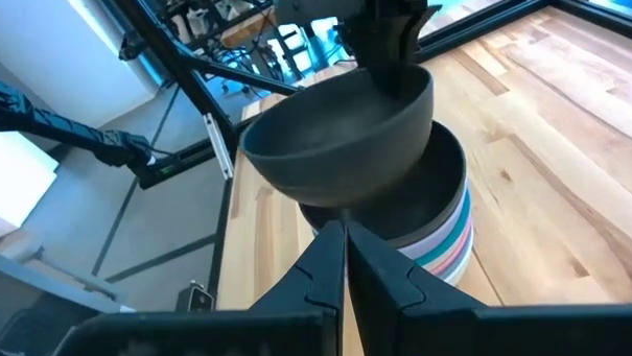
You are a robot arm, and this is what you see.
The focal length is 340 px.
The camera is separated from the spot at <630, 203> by 36.1 centimetres.
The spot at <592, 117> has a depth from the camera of 45.5 centimetres.
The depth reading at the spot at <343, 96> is 31.5 centimetres.
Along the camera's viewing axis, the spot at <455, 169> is 28.4 centimetres out.
